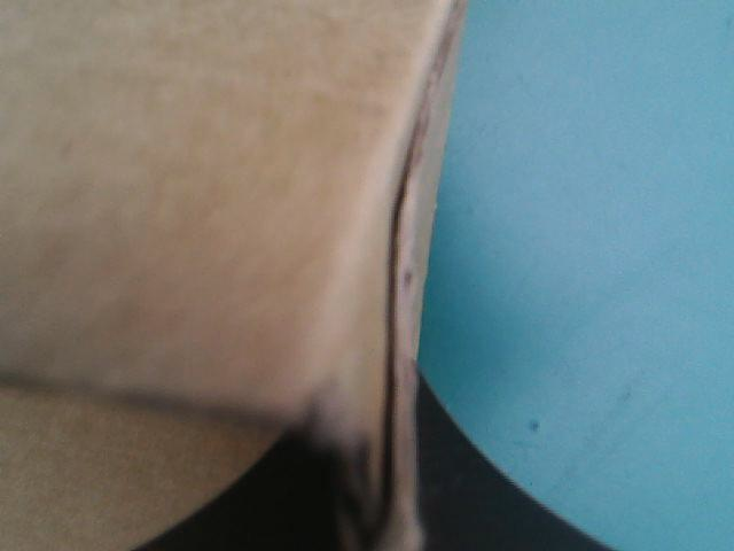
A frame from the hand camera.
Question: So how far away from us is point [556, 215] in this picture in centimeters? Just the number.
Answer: 22.9

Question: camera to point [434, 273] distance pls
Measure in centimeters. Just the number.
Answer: 23.7

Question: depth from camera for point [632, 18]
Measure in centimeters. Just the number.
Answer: 22.3

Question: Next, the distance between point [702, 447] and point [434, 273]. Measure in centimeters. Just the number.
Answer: 12.3

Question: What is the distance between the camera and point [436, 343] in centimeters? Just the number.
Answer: 23.7

